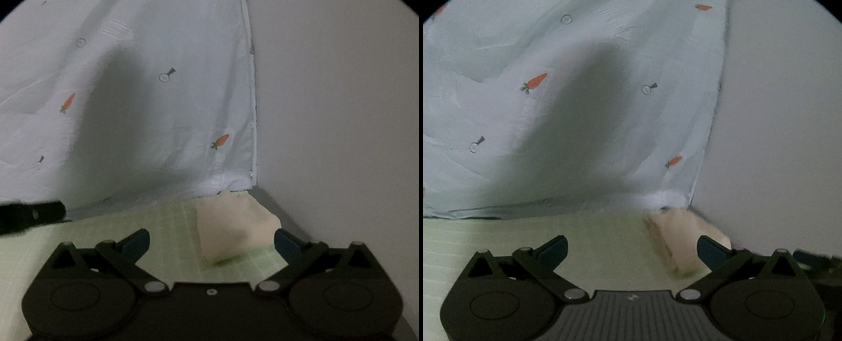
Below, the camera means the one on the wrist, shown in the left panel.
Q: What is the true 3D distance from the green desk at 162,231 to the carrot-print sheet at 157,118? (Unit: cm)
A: 28.7 cm
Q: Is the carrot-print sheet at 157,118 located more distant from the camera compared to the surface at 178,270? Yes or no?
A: yes
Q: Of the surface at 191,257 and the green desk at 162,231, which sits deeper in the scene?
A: the green desk at 162,231
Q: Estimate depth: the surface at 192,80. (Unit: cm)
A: 44.0 cm
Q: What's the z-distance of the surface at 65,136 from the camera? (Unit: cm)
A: 39.9 cm
